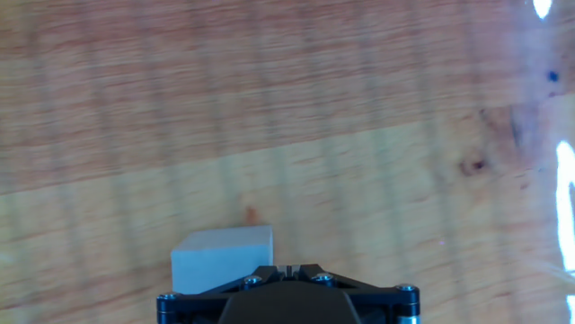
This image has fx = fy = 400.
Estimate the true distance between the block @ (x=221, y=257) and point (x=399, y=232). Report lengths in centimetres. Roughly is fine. 15
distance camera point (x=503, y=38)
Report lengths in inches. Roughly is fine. 12
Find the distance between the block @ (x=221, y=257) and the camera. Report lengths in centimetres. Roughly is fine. 24
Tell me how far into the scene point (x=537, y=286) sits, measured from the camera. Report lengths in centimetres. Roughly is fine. 32
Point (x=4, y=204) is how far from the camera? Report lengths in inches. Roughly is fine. 12
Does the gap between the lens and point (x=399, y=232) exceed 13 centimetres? Yes
